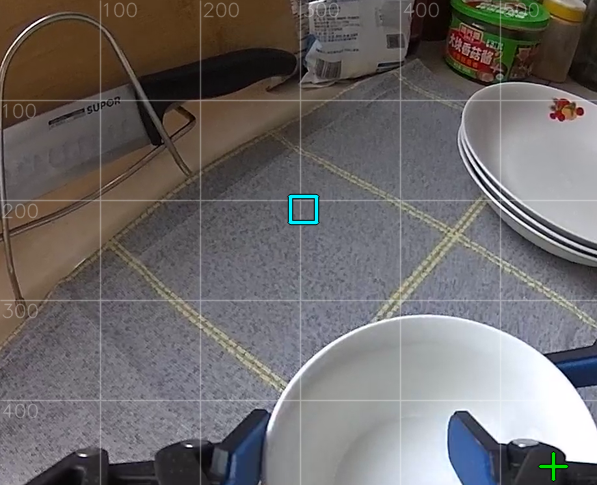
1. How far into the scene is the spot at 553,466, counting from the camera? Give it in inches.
around 3 inches
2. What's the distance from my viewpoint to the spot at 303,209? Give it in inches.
around 12 inches
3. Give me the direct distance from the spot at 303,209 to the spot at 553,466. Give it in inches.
around 10 inches
